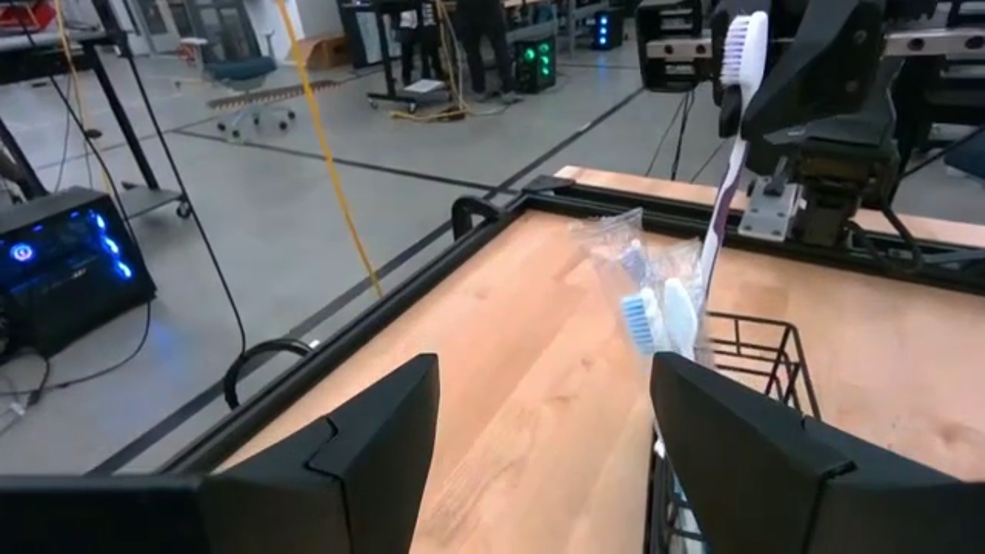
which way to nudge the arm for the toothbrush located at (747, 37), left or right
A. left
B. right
B
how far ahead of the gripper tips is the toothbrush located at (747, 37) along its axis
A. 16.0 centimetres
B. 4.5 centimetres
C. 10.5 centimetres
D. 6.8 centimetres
A
